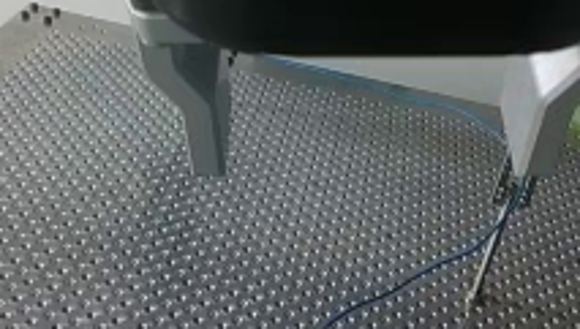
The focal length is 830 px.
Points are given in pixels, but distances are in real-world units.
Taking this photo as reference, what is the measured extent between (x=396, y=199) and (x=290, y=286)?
0.19 meters

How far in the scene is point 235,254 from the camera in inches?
29.27

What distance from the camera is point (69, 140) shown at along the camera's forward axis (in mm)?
852

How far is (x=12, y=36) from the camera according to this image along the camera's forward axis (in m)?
1.02

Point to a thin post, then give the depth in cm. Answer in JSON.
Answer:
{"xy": [488, 254], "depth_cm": 72.2}

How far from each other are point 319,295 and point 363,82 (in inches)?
16.78

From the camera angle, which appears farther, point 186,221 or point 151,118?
point 151,118

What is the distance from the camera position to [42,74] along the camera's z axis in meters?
0.96

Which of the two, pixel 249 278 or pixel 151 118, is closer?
pixel 249 278

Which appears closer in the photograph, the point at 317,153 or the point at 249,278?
the point at 249,278

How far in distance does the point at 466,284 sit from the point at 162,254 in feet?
0.91

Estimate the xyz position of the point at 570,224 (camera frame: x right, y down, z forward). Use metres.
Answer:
(0.297, 0.063, 0.876)

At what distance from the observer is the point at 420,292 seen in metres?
0.74

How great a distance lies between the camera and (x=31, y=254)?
702 millimetres

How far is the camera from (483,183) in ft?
3.00

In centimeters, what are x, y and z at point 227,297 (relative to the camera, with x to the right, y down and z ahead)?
(-5.2, 11.1, 69.7)

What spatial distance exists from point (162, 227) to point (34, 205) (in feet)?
0.38

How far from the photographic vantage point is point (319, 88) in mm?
1041
